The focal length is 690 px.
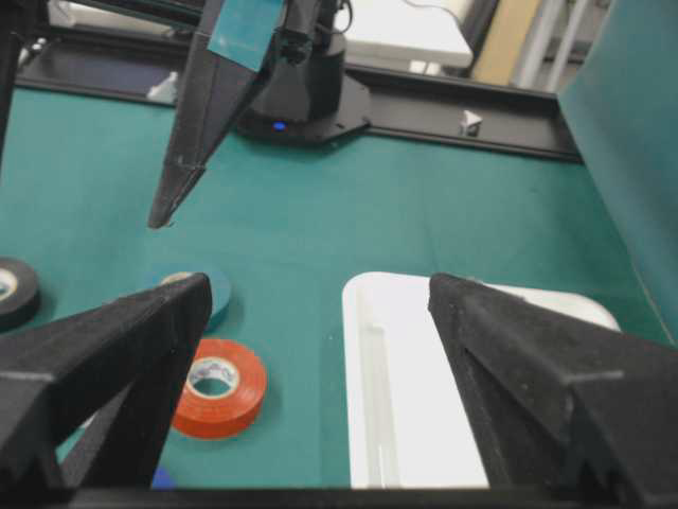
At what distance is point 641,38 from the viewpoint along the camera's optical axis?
711 mm

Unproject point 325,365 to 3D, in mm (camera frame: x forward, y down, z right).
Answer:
(512, 76, -8)

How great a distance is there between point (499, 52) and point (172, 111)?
6.008ft

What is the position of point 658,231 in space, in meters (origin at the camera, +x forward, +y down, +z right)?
(0.636, -0.029, 0.298)

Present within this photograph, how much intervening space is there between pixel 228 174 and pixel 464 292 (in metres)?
0.57

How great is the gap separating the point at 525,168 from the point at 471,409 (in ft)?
2.33

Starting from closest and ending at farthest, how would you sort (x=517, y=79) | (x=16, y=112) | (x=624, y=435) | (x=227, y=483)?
(x=624, y=435), (x=227, y=483), (x=16, y=112), (x=517, y=79)

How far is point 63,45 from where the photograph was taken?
83.4 centimetres

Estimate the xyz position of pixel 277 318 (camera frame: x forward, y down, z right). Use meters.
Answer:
(0.540, 0.044, -0.047)

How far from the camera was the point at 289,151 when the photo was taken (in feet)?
2.42

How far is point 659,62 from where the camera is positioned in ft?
2.20

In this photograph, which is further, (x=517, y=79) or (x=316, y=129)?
(x=517, y=79)

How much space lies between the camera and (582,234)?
711mm

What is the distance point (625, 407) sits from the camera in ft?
0.26

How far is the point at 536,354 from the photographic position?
0.10 meters

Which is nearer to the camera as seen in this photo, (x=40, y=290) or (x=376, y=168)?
(x=40, y=290)

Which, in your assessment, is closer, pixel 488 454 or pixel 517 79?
pixel 488 454

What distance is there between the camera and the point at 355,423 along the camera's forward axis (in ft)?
1.37

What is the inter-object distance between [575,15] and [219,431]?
7.627 ft

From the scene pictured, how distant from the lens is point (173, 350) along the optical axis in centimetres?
13.3

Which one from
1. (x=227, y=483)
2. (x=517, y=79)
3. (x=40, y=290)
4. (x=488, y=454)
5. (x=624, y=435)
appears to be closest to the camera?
(x=624, y=435)

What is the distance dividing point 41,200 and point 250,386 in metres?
0.28

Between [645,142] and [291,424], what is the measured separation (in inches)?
18.06
